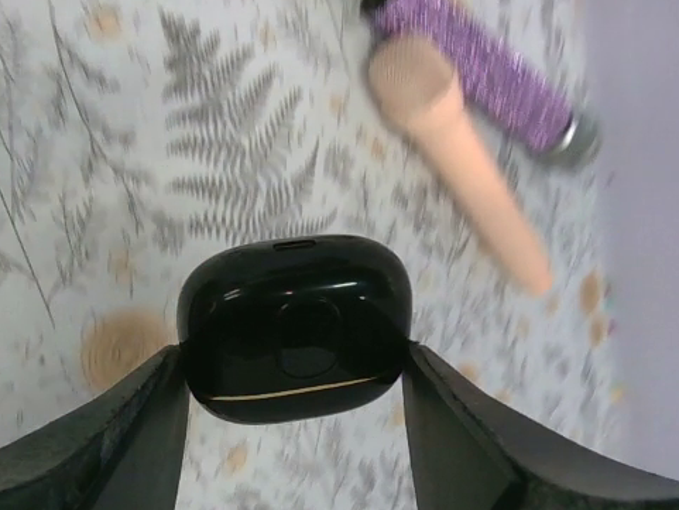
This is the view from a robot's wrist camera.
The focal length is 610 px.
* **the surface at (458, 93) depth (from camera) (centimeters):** 36.9
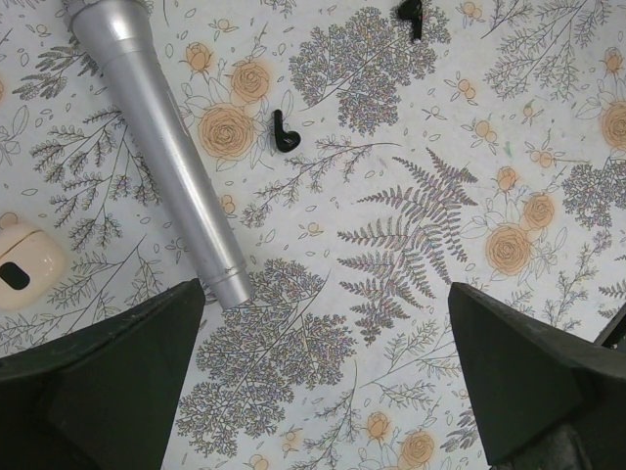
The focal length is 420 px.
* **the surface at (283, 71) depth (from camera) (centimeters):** 30.9
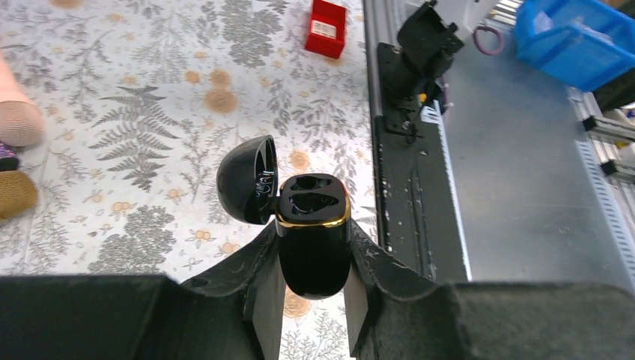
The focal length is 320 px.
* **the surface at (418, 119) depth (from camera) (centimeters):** 55.4
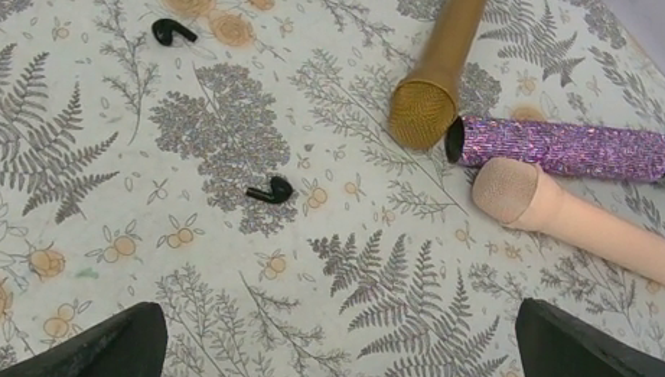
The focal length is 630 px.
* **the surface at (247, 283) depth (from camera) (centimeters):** 39.0
